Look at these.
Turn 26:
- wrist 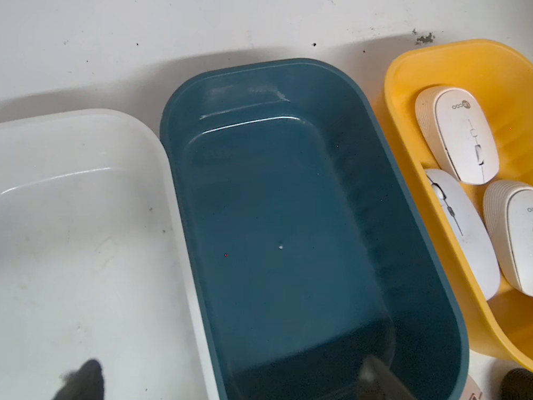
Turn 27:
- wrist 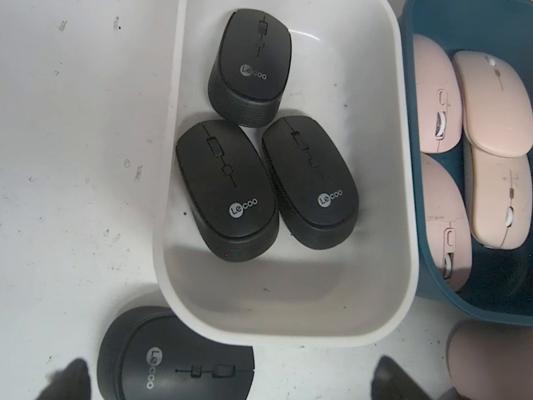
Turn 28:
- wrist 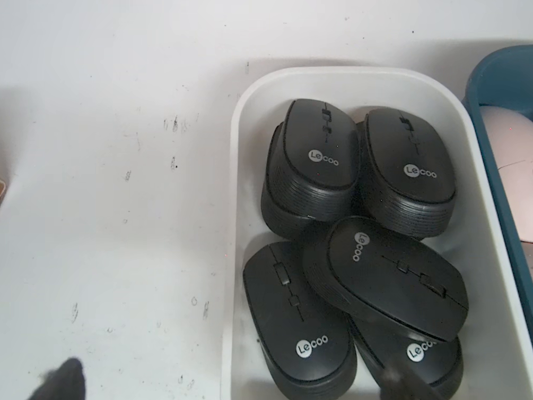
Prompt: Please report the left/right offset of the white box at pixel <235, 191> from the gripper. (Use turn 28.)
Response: It's 0.4 centimetres to the right.

